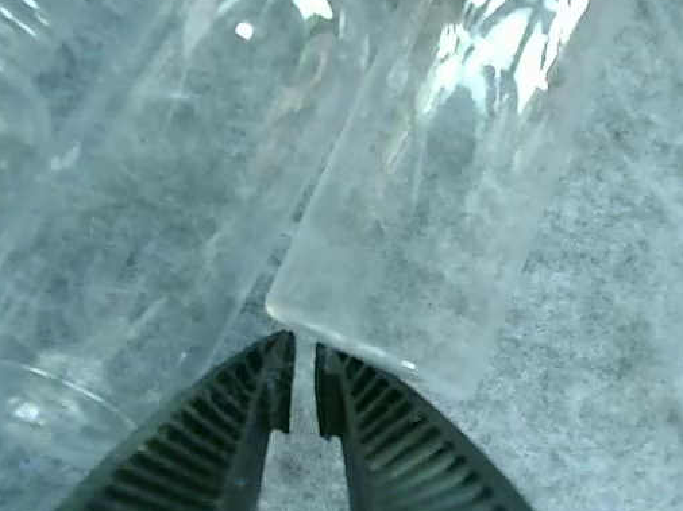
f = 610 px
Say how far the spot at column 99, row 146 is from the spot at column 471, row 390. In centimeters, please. Looks like 9.6cm.
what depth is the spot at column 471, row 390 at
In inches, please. About 5.4in from the camera.
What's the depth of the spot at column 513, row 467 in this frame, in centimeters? About 13.9cm from the camera.
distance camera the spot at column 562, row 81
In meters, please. I'd estimate 0.144m.
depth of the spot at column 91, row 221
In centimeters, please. 12.5cm or so.
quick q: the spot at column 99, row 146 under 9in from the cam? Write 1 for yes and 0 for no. 1
